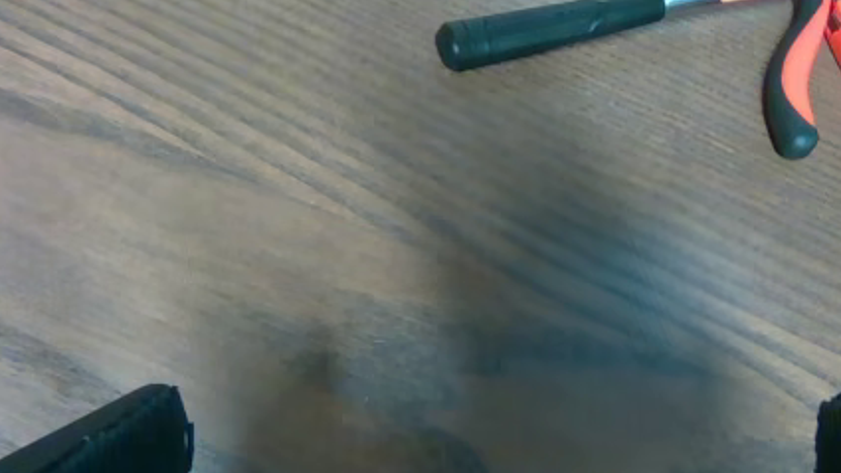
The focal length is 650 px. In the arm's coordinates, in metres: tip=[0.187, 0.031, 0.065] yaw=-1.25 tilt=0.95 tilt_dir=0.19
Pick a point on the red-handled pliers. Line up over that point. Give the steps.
Red-handled pliers: pixel (824, 10)
Going straight down, the gripper lands at: (447, 469)
Error right in the image ≈ 0.135 m
Error up in the image ≈ 0.163 m
Image right, in the arm's axes = (cos(yaw), sin(yaw)) = (cos(-1.25), sin(-1.25)) = (0.315, -0.949)
Image up, in the arm's axes = (-sin(yaw), cos(yaw)) = (0.949, 0.315)
Move = error right * image right + error up * image up = 0.135 * (0.315, -0.949) + 0.163 * (0.949, 0.315) = (0.197, -0.077) m
Goal = tip + move = (0.187, 0.031) + (0.197, -0.077) = (0.384, -0.046) m
Distance to move = sqrt(0.197^2 + (-0.077)^2) = 0.212 m
Lined up to begin with (within 0.02 m)? 0.212 >= 0.02, so no
